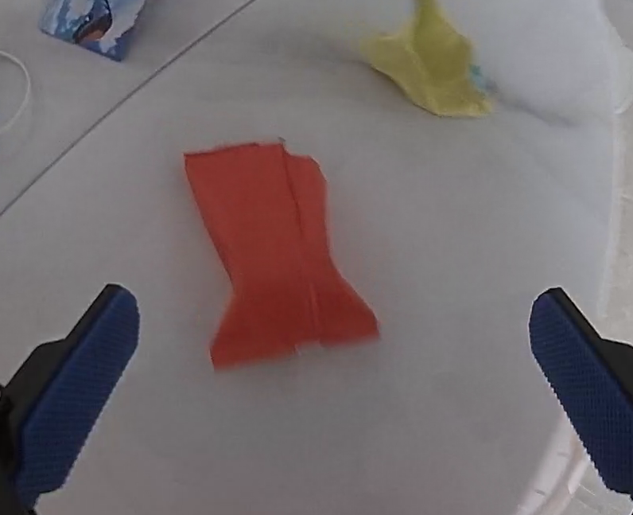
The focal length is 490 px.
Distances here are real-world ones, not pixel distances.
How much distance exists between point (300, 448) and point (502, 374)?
84 millimetres

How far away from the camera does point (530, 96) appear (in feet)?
0.702

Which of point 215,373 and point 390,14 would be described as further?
point 390,14

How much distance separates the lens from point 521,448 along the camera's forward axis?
18.0 centimetres

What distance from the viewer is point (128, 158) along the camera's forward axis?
0.177 m

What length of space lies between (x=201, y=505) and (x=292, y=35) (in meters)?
0.194

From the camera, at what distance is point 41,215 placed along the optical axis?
0.167 m

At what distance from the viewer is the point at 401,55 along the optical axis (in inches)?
7.04

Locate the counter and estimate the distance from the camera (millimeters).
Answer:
[262, 481], 163 millimeters

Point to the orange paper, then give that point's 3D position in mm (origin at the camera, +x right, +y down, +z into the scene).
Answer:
(284, 251), at (-10, -2, 156)

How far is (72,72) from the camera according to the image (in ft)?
0.587

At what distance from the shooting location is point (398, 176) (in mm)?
194

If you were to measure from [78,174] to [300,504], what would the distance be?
14.8cm

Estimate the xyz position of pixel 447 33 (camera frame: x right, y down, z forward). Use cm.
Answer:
(5.2, -8.7, 17.4)

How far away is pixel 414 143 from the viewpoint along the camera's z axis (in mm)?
198

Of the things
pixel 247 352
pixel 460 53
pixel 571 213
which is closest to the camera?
pixel 247 352

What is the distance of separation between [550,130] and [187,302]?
181 mm

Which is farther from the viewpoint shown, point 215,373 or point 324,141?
point 324,141

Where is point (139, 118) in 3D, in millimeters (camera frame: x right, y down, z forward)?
(-71, -53, 180)
